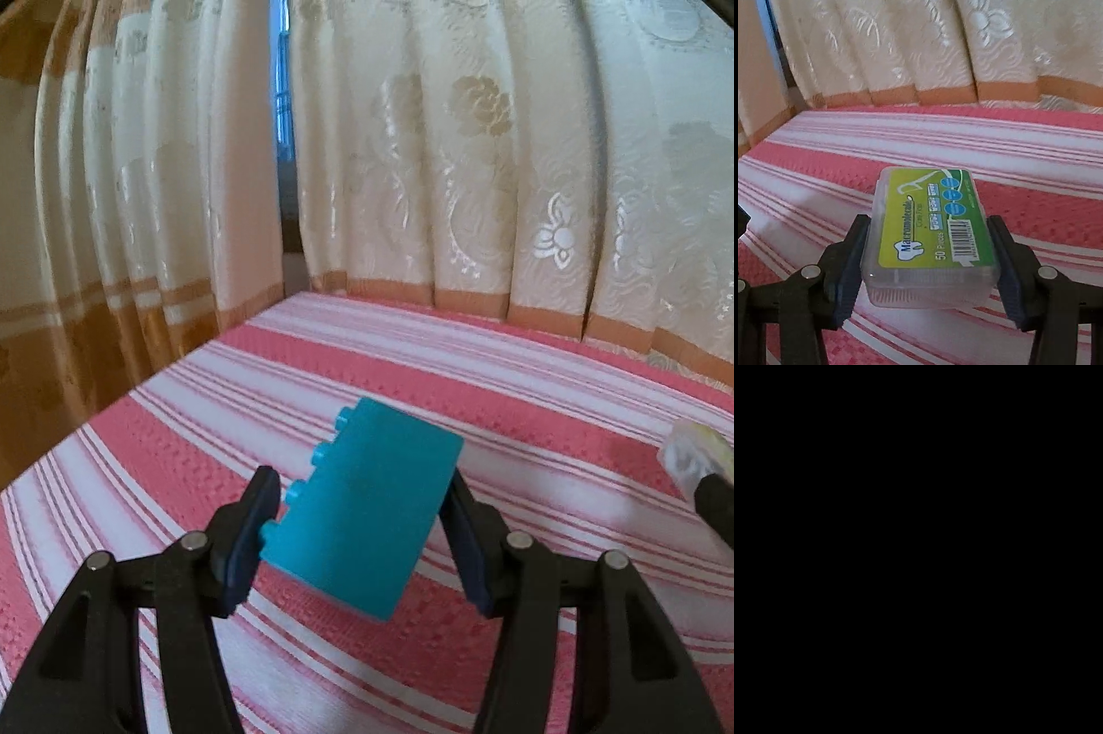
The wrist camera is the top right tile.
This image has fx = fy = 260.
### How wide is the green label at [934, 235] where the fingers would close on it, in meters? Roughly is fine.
The breadth of the green label at [934, 235] is about 0.04m.

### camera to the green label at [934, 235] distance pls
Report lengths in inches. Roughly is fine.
The z-distance from the camera to the green label at [934, 235] is 4in.

